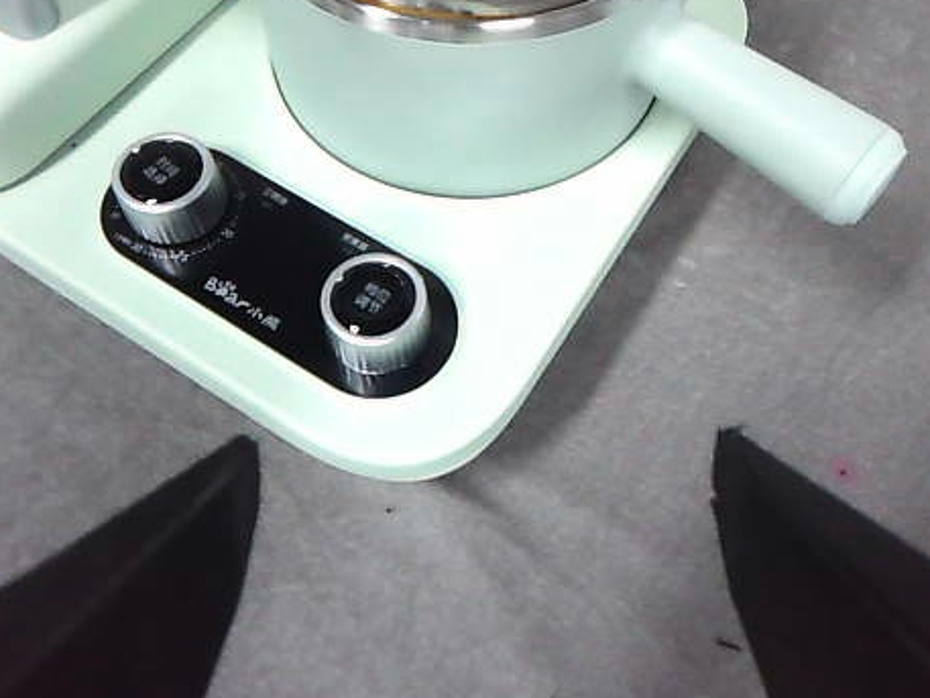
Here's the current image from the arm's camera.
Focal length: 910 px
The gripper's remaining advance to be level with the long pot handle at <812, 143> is fifteen centimetres.
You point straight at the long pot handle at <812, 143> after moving nine centimetres to the right and zero centimetres up.
